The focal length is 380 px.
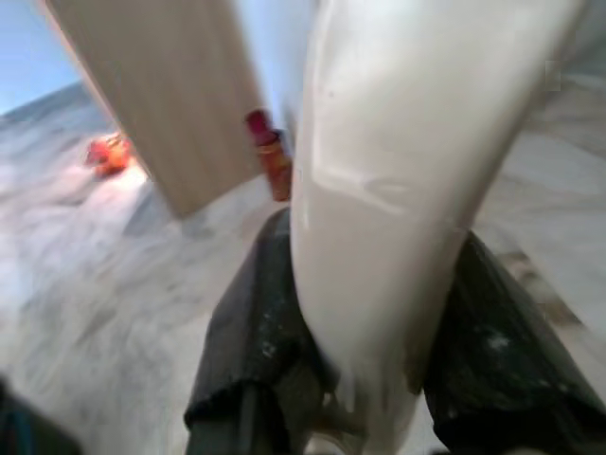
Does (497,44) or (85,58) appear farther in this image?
(85,58)

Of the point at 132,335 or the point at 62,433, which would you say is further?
the point at 132,335

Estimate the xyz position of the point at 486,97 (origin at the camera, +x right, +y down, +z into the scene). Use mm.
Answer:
(30, -20, 63)

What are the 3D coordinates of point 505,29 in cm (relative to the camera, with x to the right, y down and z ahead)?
(3.1, -2.9, 5.9)

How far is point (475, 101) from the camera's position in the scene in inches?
2.49

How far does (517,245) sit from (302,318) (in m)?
1.040

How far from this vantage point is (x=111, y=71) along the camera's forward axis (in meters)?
0.984

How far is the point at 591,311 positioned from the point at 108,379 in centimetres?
112.4

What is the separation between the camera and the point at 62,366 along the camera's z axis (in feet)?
3.238

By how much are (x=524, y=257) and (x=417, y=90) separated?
3.319 ft

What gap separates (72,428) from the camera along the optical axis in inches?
34.24

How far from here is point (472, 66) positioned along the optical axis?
6.1 cm

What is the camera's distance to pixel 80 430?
2.836 ft

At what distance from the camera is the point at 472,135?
0.066 meters

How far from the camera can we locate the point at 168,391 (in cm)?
88.6

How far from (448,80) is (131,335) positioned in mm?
1112

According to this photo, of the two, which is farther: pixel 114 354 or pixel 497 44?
pixel 114 354

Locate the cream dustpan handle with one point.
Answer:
(402, 180)
